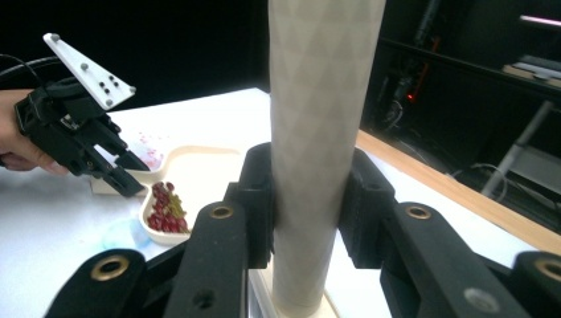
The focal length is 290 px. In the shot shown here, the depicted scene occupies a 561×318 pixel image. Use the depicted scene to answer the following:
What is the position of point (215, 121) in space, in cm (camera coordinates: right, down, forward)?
(-11.9, -7.1, 53.4)

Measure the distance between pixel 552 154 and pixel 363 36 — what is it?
5.624 feet

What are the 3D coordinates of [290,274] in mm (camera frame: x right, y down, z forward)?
(4, 43, 108)

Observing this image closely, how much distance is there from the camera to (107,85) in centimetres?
27.6

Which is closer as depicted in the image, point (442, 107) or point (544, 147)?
point (544, 147)

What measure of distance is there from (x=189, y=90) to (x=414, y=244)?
113.8 centimetres

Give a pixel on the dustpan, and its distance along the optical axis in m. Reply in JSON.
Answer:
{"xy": [188, 192], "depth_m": 0.365}

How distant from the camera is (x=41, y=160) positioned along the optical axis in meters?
0.28

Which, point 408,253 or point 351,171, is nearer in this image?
point 408,253

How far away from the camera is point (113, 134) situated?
33.6 cm

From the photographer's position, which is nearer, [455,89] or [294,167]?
[294,167]

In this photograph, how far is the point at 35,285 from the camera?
0.25 m

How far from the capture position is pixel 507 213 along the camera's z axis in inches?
17.19

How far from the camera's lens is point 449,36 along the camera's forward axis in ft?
5.50

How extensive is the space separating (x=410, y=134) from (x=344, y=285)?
1.86 metres

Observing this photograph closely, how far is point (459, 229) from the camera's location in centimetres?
37.0

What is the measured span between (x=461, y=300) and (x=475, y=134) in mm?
1812

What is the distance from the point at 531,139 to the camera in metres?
1.31
